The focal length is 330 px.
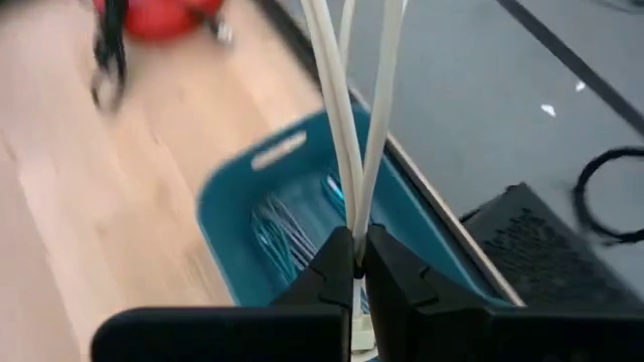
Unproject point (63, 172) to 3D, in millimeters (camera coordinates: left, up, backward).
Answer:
(258, 11, -319)

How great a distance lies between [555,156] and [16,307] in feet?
4.569

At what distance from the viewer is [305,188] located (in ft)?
0.944

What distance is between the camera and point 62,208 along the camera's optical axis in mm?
307

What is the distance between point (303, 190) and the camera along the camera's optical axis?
287mm

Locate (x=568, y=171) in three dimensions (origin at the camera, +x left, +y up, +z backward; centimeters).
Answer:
(-84.5, 4.0, -111.4)

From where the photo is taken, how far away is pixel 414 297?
6.0 cm

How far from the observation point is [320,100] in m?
0.327

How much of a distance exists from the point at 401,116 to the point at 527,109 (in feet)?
1.524

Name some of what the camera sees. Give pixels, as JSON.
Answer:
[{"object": "white USB cable", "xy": [346, 120]}]

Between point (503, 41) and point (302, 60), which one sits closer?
point (302, 60)

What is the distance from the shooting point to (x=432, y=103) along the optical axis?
1.220 metres

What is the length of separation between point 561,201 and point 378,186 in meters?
1.113

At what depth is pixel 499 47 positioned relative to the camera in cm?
128.2

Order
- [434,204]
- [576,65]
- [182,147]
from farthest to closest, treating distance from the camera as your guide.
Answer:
1. [576,65]
2. [182,147]
3. [434,204]

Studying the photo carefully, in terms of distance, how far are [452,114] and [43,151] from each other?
1.180 meters

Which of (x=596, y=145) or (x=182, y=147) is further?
(x=596, y=145)

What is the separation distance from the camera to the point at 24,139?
33.2 centimetres
